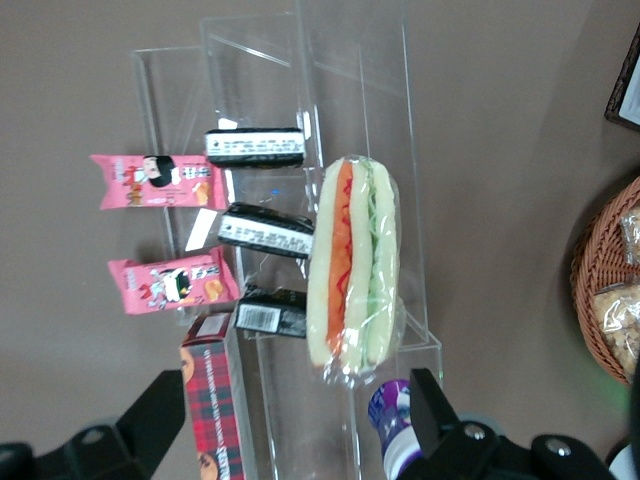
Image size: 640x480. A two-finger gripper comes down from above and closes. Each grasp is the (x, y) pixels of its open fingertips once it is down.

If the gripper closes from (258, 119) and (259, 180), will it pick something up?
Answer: Yes

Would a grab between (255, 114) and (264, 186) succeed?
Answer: Yes

